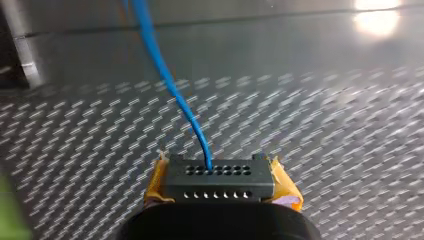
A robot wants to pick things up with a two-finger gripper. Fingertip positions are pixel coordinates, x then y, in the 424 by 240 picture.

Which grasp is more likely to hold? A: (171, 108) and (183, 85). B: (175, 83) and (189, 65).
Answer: A

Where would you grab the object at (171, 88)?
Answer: [[164, 103], [197, 91]]

